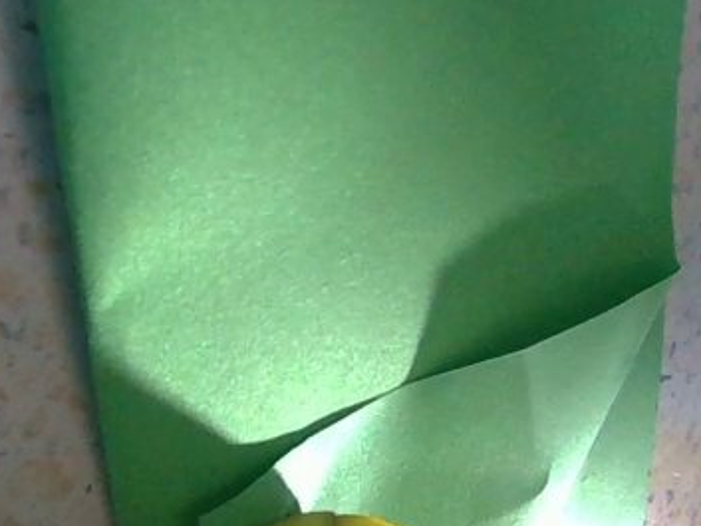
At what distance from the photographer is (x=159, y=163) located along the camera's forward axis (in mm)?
69

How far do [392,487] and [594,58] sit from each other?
0.063 metres

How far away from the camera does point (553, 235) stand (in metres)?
0.108

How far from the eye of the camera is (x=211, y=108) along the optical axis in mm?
71

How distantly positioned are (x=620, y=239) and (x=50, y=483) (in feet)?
0.289

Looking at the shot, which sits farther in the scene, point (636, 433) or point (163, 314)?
point (636, 433)

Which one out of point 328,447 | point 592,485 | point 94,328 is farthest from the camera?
point 592,485

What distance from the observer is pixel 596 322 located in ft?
0.390

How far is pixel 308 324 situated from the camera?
85mm

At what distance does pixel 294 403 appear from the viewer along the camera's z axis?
8.6 centimetres

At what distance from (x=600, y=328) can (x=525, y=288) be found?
0.79 inches

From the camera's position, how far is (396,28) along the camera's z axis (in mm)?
83

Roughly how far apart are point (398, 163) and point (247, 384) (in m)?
0.030

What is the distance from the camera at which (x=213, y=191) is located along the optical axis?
2.89 inches

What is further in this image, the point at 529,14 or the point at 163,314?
the point at 529,14

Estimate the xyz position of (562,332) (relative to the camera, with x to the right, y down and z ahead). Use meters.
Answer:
(0.031, 0.010, 0.113)

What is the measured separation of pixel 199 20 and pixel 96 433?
3.9cm

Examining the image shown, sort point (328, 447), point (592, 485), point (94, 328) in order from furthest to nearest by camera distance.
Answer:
point (592, 485)
point (328, 447)
point (94, 328)

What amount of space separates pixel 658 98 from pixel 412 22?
2.04 inches

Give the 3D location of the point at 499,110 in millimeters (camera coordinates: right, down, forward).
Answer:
(18, -19, 96)

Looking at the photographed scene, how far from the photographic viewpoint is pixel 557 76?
0.101m

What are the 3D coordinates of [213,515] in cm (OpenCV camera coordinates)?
(-1.4, 2.7, 8.0)

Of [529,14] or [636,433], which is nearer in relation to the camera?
[529,14]
